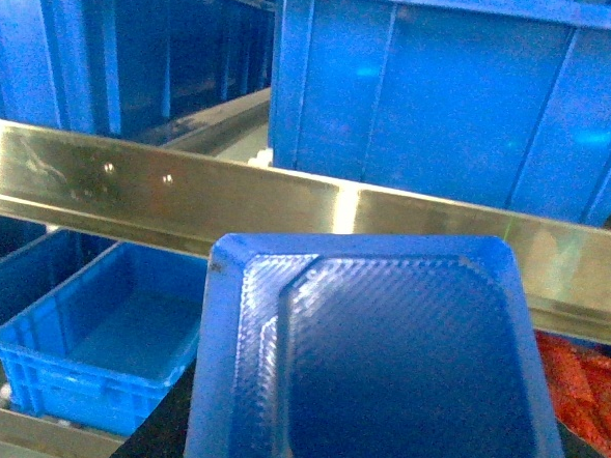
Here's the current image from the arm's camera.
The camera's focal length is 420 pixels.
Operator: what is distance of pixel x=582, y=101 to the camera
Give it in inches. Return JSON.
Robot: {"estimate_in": 12.8}
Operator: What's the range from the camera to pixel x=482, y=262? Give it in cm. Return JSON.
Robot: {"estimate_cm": 6.5}
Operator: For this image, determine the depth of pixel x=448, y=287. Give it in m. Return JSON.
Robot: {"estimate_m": 0.064}
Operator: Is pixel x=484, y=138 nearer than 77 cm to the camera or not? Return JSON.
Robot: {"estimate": true}
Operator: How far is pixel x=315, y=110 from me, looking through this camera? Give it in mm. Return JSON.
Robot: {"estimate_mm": 370}
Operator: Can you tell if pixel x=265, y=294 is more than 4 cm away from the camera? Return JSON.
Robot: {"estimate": true}
